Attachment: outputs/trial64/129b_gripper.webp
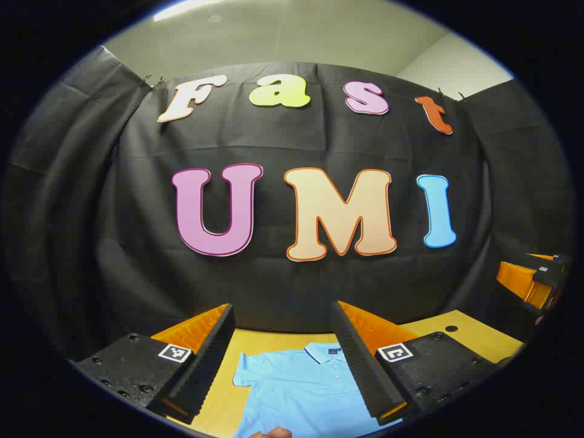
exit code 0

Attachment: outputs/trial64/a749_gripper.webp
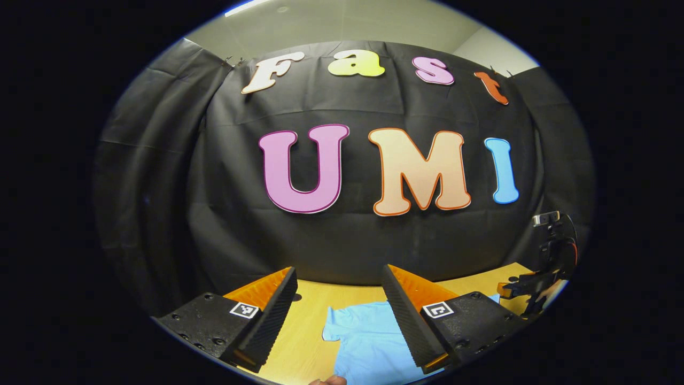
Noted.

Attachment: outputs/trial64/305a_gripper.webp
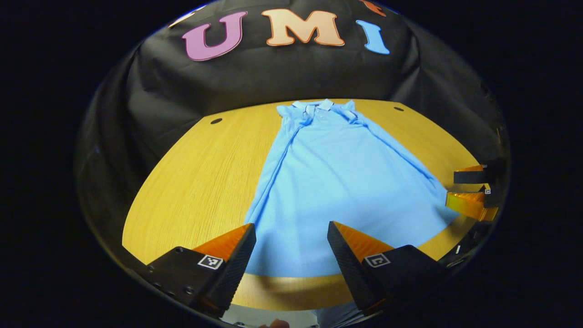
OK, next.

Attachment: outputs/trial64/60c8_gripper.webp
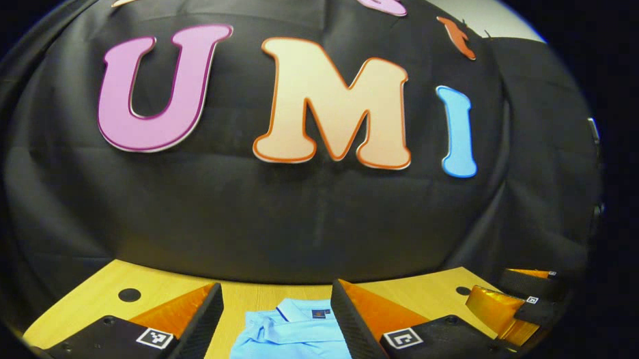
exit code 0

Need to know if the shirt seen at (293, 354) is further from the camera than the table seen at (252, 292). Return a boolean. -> False
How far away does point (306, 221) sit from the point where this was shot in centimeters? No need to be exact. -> 42 centimeters.
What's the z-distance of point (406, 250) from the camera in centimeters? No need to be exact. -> 50 centimeters.
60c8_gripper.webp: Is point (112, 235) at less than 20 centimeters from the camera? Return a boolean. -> False
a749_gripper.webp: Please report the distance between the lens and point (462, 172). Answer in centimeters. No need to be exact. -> 45 centimeters.
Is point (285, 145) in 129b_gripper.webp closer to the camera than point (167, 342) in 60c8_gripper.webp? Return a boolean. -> False
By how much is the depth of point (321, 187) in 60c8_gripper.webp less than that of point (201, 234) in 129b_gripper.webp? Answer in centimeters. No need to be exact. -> 13 centimeters.
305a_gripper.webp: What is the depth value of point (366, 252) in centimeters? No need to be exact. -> 8 centimeters.
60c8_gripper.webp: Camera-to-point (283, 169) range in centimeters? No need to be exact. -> 38 centimeters.
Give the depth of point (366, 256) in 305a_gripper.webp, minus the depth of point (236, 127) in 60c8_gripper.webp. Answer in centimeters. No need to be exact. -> -28 centimeters.
